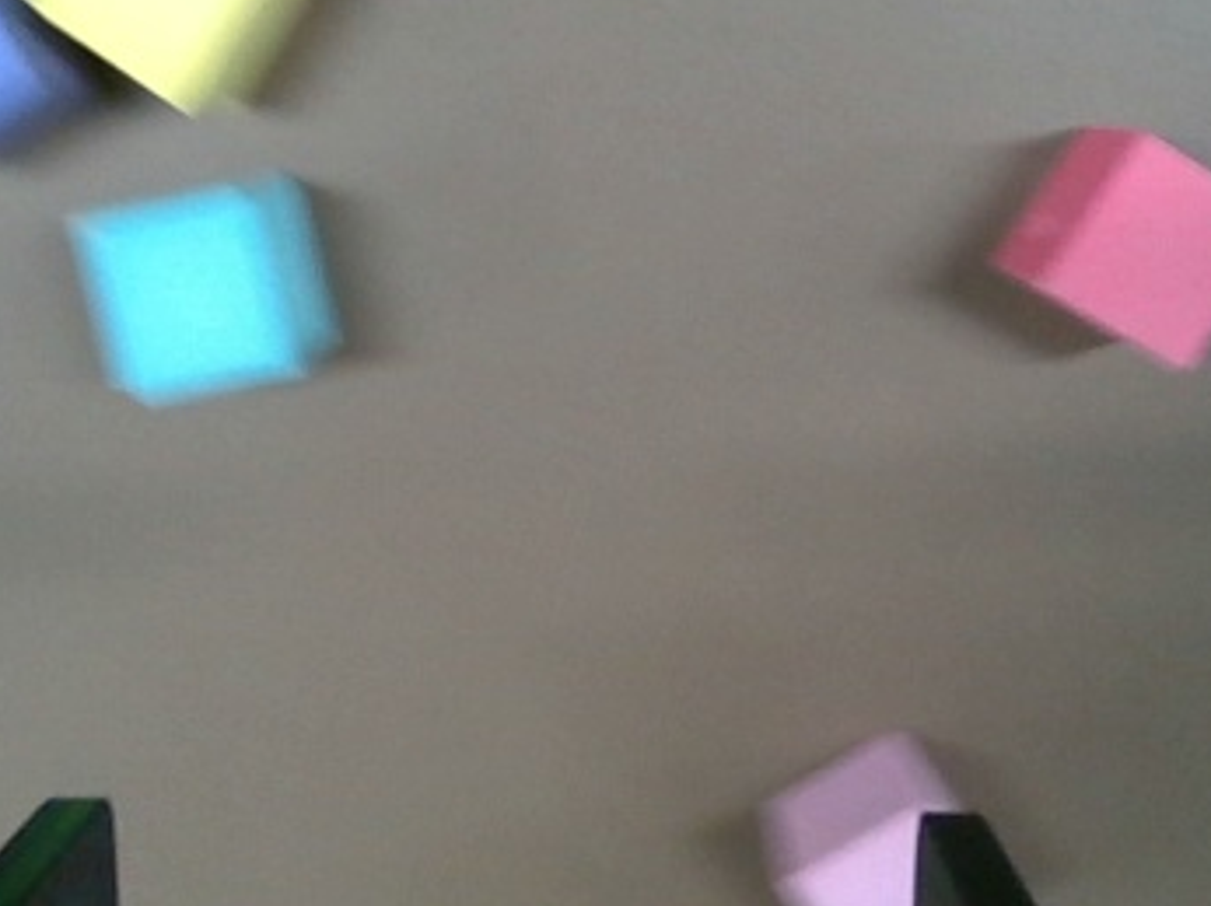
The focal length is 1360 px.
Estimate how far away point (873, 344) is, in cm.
51.9
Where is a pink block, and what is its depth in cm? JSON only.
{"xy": [845, 823], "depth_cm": 51.9}
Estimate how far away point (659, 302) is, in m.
0.516
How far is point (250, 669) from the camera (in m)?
0.551
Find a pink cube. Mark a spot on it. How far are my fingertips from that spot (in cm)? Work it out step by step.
Where the fingertips would meet: at (517, 877), depth ≈ 16.4 cm
Pink cube: at (1139, 243), depth ≈ 44.8 cm
Forward = object depth - fingertip depth = 44.8 - 16.4 = 28.4 cm
Right of the fingertips ≈ 18.8 cm
Down from the fingertips ≈ -10.3 cm
Distance = sqrt(forward^2 + right^2 + down^2) = sqrt(28.4^2 + 18.8^2 + (-10.3)^2) = 35.6 cm
